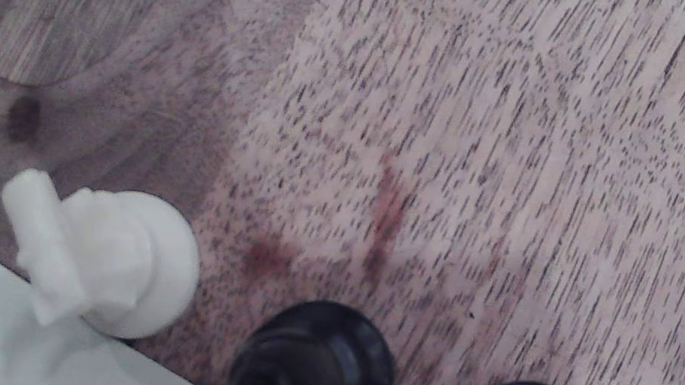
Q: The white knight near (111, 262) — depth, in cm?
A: Approx. 11.4 centimetres
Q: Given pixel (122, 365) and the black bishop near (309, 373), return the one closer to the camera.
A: The black bishop near (309, 373)
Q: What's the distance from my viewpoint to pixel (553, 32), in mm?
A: Approx. 135 millimetres
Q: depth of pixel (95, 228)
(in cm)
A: Approx. 11.5 centimetres
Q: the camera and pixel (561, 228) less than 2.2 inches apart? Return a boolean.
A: False
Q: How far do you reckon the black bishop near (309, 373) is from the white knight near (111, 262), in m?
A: Approx. 0.030 metres
